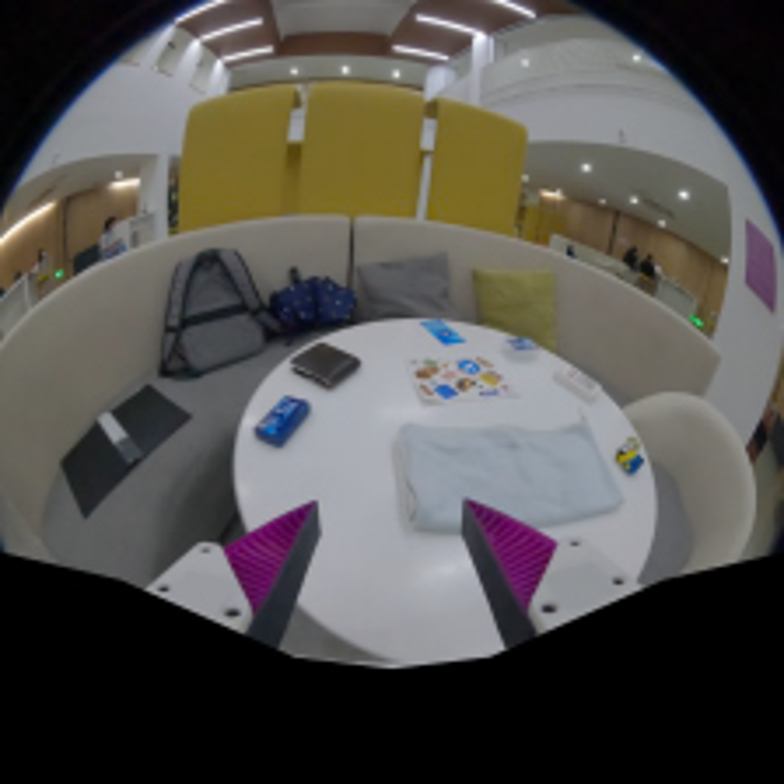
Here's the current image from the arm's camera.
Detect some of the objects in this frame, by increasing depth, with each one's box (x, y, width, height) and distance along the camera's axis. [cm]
light blue towel: [399, 424, 224, 108]; 41.7 cm
blue packet: [256, 396, 56, 52]; 46.6 cm
dark brown wallet: [290, 343, 70, 45]; 58.1 cm
sticker sheet: [410, 357, 104, 45]; 62.0 cm
white box: [553, 368, 49, 34]; 64.1 cm
blue card: [420, 318, 46, 28]; 81.2 cm
gray backpack: [161, 248, 115, 130]; 95.9 cm
gray pillow: [357, 252, 101, 70]; 123.6 cm
yellow-green pillow: [472, 270, 84, 84]; 126.8 cm

